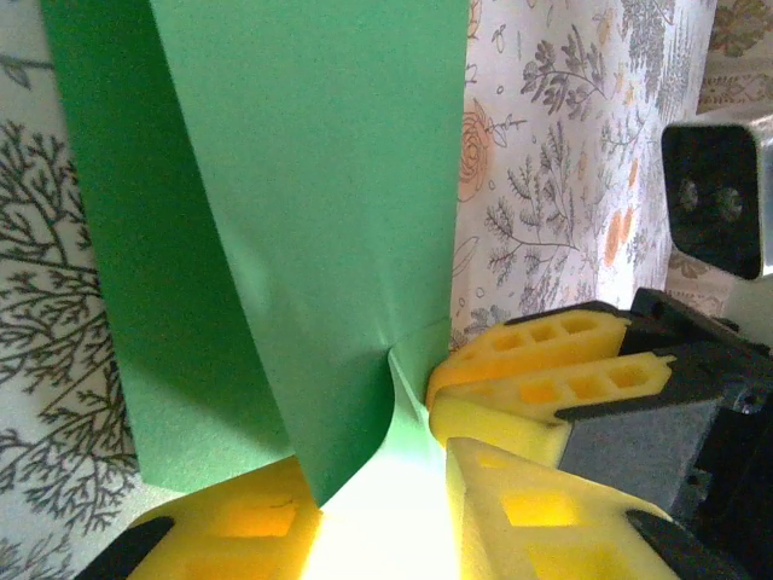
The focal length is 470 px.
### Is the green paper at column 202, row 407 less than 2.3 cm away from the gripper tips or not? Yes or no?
no

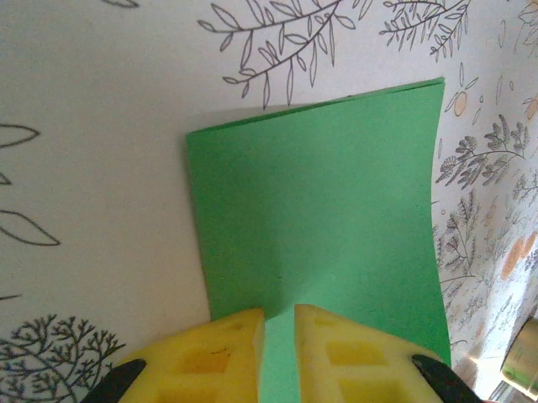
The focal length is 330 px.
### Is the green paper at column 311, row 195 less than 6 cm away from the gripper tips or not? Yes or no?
yes

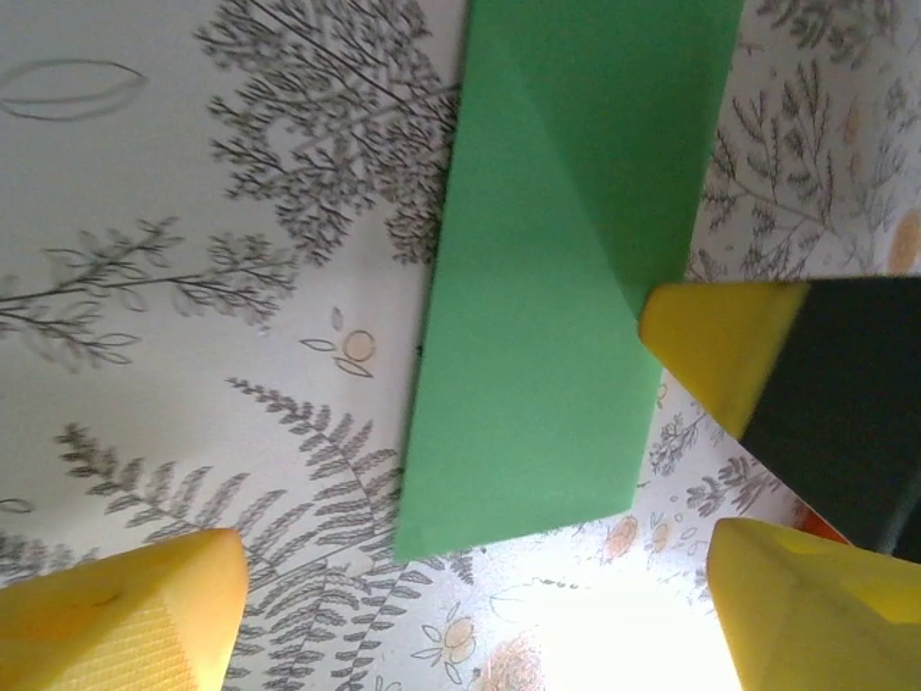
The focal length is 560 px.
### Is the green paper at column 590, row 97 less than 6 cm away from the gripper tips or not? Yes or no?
no

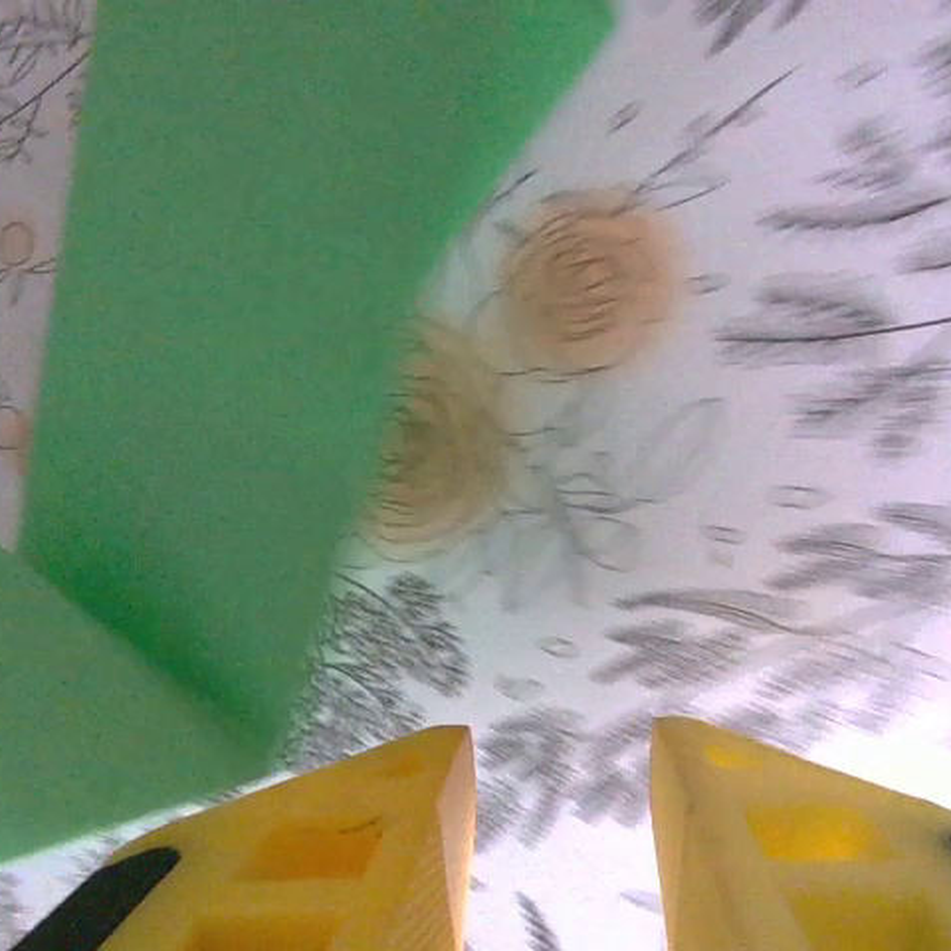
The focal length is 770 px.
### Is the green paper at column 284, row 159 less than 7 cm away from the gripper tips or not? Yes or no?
no

